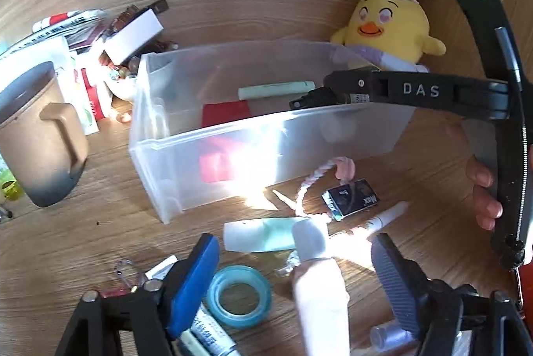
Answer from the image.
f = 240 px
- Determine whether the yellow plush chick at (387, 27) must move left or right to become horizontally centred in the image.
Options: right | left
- left
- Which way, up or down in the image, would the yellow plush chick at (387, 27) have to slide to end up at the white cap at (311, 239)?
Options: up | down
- down
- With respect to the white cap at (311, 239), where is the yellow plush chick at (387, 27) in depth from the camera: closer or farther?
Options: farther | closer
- farther
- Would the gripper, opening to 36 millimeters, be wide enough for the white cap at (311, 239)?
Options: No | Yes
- Yes
